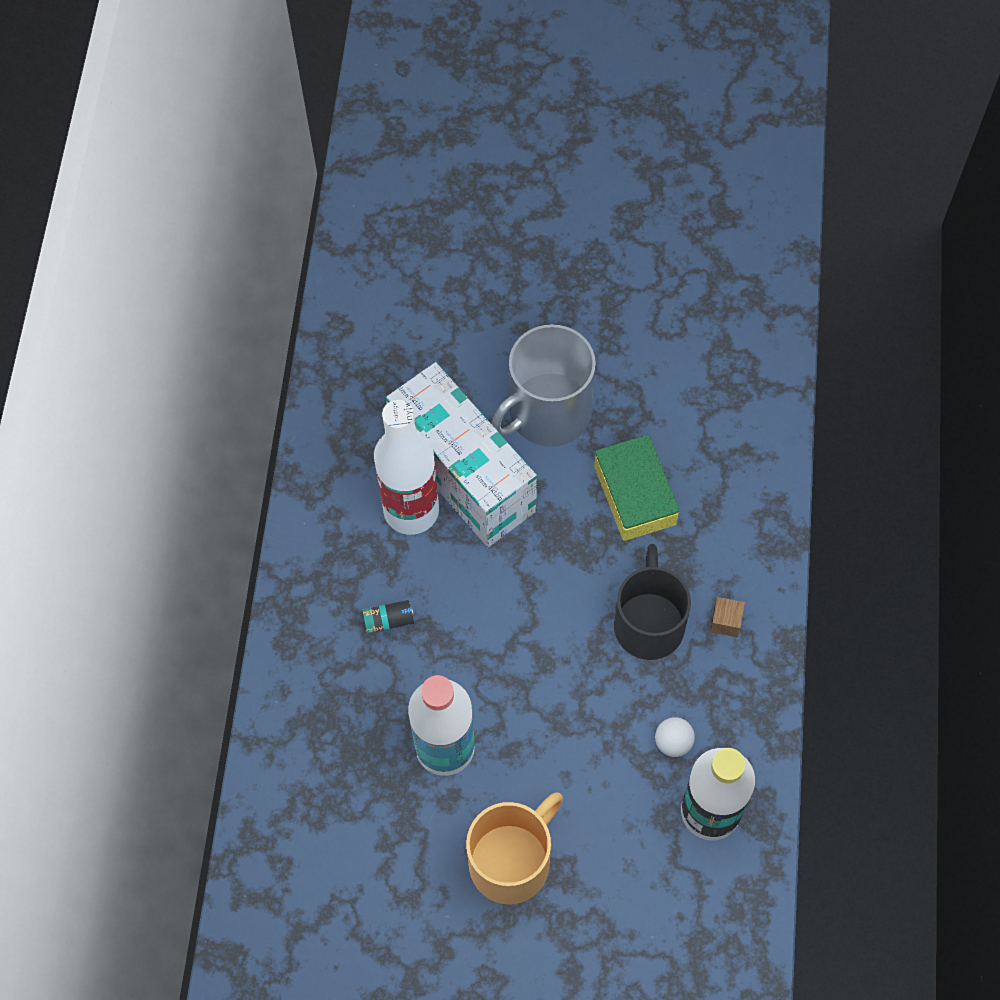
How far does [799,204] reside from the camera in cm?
214.3

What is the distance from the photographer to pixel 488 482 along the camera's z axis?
6.231ft

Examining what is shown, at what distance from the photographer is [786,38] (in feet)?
7.341

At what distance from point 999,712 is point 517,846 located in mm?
745

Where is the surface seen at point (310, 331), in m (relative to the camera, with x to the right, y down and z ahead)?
(-0.213, -0.190, 2.083)

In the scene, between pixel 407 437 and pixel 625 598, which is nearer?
pixel 407 437

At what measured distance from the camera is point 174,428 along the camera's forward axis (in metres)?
2.187

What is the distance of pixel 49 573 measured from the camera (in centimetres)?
173.2

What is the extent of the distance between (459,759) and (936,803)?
1029 mm

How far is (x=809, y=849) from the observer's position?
2.588 meters

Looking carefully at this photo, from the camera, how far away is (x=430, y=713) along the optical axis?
1736 millimetres

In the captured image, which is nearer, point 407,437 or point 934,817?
point 407,437

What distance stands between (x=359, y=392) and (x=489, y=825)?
516mm

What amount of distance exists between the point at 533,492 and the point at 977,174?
1.138 m

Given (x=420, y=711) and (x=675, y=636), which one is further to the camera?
(x=675, y=636)

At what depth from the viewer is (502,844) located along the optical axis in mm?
1843

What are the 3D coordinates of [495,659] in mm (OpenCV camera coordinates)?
(-5, 166, 1925)
